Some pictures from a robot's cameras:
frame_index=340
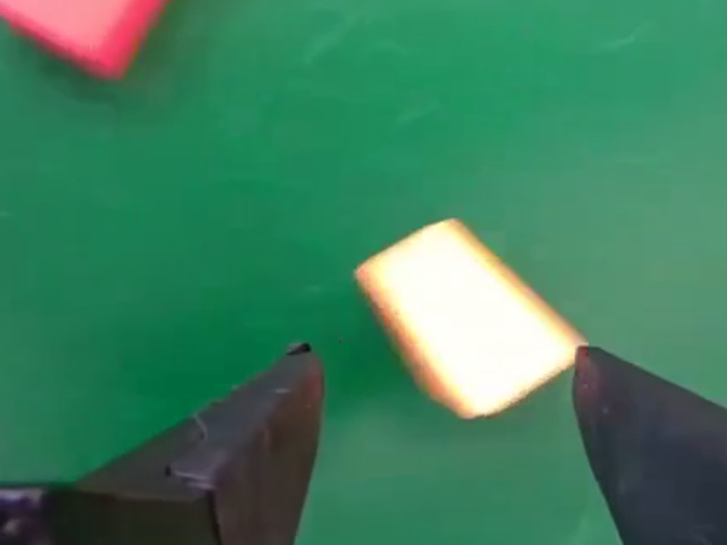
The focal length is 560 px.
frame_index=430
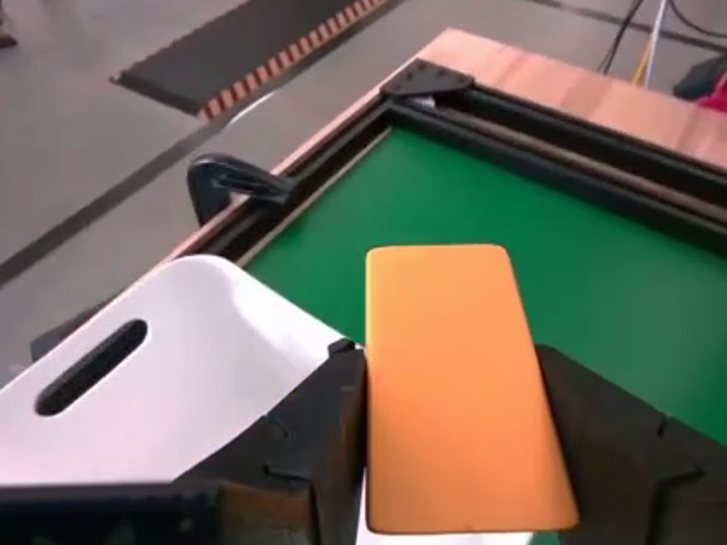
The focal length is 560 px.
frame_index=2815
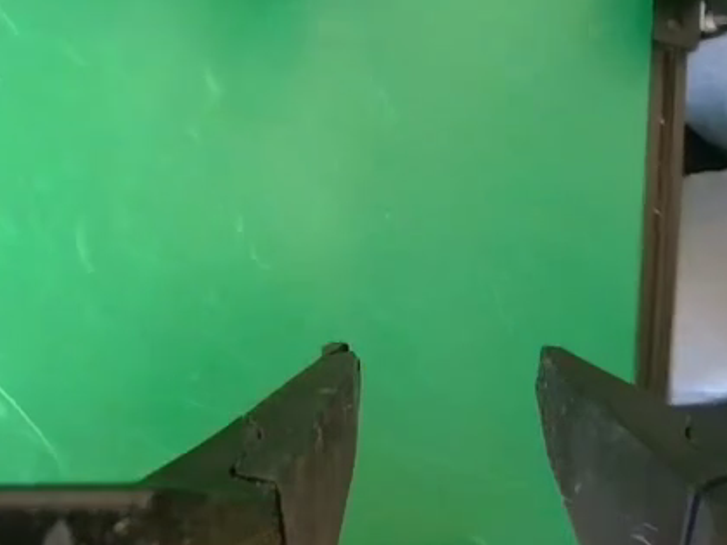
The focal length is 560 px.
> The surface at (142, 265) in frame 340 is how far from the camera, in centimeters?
It's 17.6 centimetres away.
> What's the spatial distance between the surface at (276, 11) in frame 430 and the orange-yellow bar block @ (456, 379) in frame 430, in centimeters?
The distance is about 249.2 centimetres.
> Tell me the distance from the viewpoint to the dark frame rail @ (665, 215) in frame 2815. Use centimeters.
Looks like 25.8 centimetres.
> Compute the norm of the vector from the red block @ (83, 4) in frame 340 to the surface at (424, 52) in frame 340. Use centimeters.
They're about 10.4 centimetres apart.
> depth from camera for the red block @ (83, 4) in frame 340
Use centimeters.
Roughly 15.7 centimetres from the viewpoint.
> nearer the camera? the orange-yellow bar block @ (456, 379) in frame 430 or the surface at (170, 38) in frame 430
The closer one is the orange-yellow bar block @ (456, 379) in frame 430.
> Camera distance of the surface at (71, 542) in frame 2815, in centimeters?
3.7 centimetres or so.
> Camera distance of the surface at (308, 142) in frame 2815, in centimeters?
About 22.5 centimetres.
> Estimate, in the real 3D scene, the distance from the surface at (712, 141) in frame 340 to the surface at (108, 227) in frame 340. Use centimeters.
Roughly 22.2 centimetres in a straight line.
